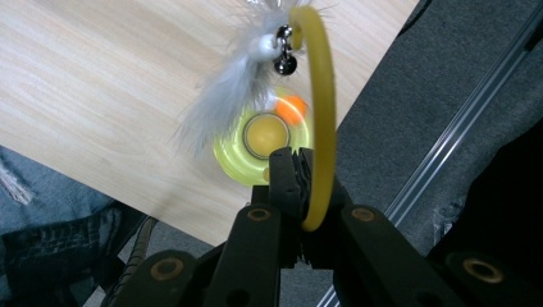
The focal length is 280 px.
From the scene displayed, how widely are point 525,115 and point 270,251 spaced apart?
4.567ft

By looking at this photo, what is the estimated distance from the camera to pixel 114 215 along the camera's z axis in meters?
0.392

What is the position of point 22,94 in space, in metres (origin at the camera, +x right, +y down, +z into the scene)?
(-0.239, -0.057, 0.265)

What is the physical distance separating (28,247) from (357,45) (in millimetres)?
443

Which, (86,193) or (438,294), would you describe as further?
(86,193)

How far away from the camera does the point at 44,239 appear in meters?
0.338

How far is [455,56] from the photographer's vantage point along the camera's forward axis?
97.2 cm

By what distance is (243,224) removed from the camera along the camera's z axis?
69mm

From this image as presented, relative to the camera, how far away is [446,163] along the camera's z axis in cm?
105.6

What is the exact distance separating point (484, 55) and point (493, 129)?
28.0 cm

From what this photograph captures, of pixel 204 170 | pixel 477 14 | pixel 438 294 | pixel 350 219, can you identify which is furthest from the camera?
pixel 477 14

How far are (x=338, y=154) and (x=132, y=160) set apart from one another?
816 mm

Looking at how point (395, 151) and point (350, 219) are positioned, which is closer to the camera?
point (350, 219)

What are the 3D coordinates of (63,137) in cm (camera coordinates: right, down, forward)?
(-20.9, -1.6, 27.8)

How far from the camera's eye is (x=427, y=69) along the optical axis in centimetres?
97.2

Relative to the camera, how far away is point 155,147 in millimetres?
291

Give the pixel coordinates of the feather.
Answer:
(220,101)

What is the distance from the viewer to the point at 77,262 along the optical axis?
0.373 m
